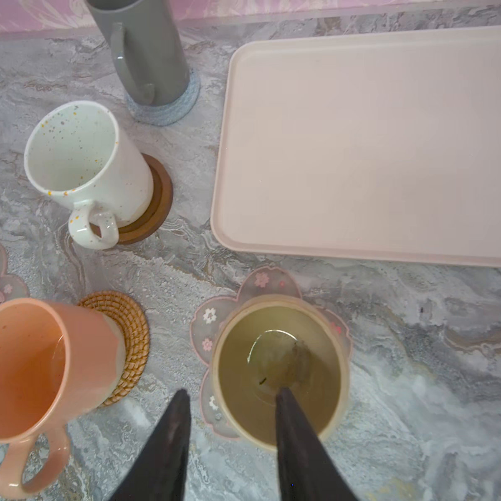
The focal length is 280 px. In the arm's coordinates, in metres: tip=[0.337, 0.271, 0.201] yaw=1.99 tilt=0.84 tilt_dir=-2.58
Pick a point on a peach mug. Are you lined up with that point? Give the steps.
Peach mug: at (31, 368)
Spot straight below the gripper: (259, 374)
Error right in the picture ≈ -0.211 m
Error up in the picture ≈ 0.006 m
Picture right, in the arm's axes = (cos(yaw), sin(yaw)) = (cos(1.99), sin(1.99)) = (-0.407, 0.913)
Picture up, in the arm's axes = (-sin(yaw), cos(yaw)) = (-0.913, -0.407)
Move = error right * picture right + error up * picture up = -0.211 * (-0.407, 0.913) + 0.006 * (-0.913, -0.407) = (0.080, -0.195) m
Goal = tip + move = (0.337, 0.271) + (0.080, -0.195) = (0.417, 0.076) m
Length of the move = sqrt(0.080^2 + (-0.195)^2) = 0.211 m
Lined up (within 0.02 m)? 0.211 >= 0.02, so no
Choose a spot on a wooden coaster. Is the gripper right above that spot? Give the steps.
Wooden coaster: at (162, 195)
Spot straight below the gripper: (259, 374)
Error right in the picture ≈ -0.103 m
Error up in the picture ≈ 0.178 m
Picture right, in the arm's axes = (cos(yaw), sin(yaw)) = (cos(1.99), sin(1.99)) = (-0.407, 0.913)
Picture up, in the arm's axes = (-sin(yaw), cos(yaw)) = (-0.913, -0.407)
Move = error right * picture right + error up * picture up = -0.103 * (-0.407, 0.913) + 0.178 * (-0.913, -0.407) = (-0.121, -0.166) m
Goal = tip + move = (0.337, 0.271) + (-0.121, -0.166) = (0.216, 0.105) m
Length of the move = sqrt((-0.121)^2 + (-0.166)^2) = 0.205 m
Lined up (within 0.02 m)? 0.205 >= 0.02, so no
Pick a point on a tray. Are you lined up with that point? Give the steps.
Tray: at (413, 143)
Spot straight below the gripper: (259, 374)
Error right in the picture ≈ 0.179 m
Error up in the picture ≈ 0.217 m
Picture right, in the arm's axes = (cos(yaw), sin(yaw)) = (cos(1.99), sin(1.99)) = (-0.407, 0.913)
Picture up, in the arm's axes = (-sin(yaw), cos(yaw)) = (-0.913, -0.407)
Move = error right * picture right + error up * picture up = 0.179 * (-0.407, 0.913) + 0.217 * (-0.913, -0.407) = (-0.271, 0.075) m
Goal = tip + move = (0.337, 0.271) + (-0.271, 0.075) = (0.066, 0.346) m
Length of the move = sqrt((-0.271)^2 + 0.075^2) = 0.281 m
Lined up (within 0.02 m)? 0.281 >= 0.02, so no
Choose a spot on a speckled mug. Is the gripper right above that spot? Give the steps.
Speckled mug: at (88, 155)
Spot straight below the gripper: (259, 374)
Error right in the picture ≈ -0.174 m
Error up in the picture ≈ 0.208 m
Picture right, in the arm's axes = (cos(yaw), sin(yaw)) = (cos(1.99), sin(1.99)) = (-0.407, 0.913)
Picture up, in the arm's axes = (-sin(yaw), cos(yaw)) = (-0.913, -0.407)
Move = error right * picture right + error up * picture up = -0.174 * (-0.407, 0.913) + 0.208 * (-0.913, -0.407) = (-0.119, -0.244) m
Goal = tip + move = (0.337, 0.271) + (-0.119, -0.244) = (0.218, 0.027) m
Length of the move = sqrt((-0.119)^2 + (-0.244)^2) = 0.271 m
Lined up (within 0.02 m)? 0.271 >= 0.02, so no
